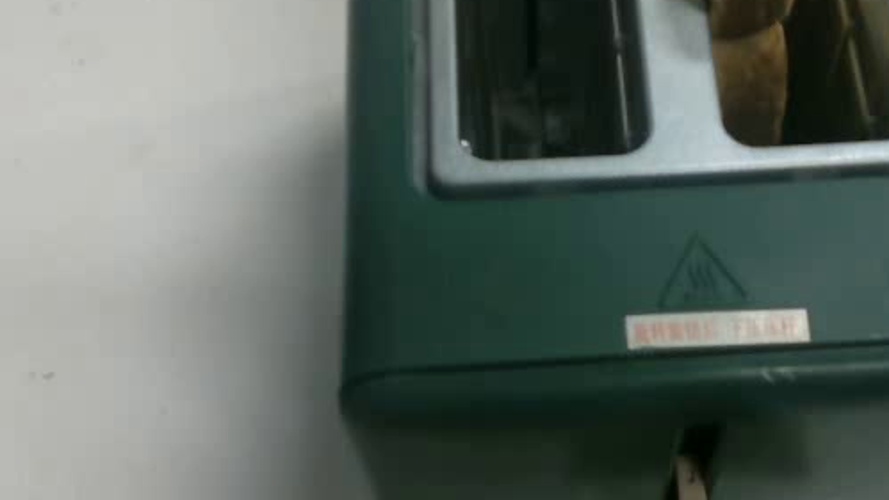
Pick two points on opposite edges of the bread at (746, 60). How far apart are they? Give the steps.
Real size ≈ 1.6 cm
Endpoints: (713, 60), (788, 60)
Apparent size = 788 - 713 = 75 px
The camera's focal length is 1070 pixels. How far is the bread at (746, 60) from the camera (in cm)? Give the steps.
Depth = focal length * real size / apparent size = 1070 * 1.6 / 75 = 22.8 cm
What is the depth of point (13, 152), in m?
0.392
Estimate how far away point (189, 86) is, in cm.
40.3
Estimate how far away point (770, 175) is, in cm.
19.5
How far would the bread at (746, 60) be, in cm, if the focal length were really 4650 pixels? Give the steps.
Depth = focal length * real size / apparent size = 4650 * 1.6 / 75 = 99.2 cm
